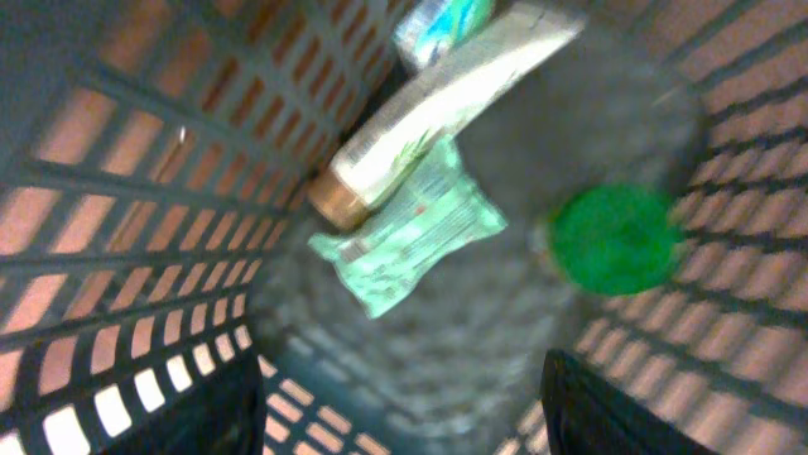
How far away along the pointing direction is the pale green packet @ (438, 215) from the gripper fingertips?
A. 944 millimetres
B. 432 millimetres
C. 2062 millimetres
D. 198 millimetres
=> D. 198 millimetres
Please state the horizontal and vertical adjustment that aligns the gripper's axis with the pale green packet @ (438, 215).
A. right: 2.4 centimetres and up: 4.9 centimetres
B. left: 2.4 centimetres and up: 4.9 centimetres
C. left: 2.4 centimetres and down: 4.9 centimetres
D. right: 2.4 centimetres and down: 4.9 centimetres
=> D. right: 2.4 centimetres and down: 4.9 centimetres
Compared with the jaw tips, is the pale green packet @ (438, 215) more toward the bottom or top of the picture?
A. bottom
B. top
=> B. top
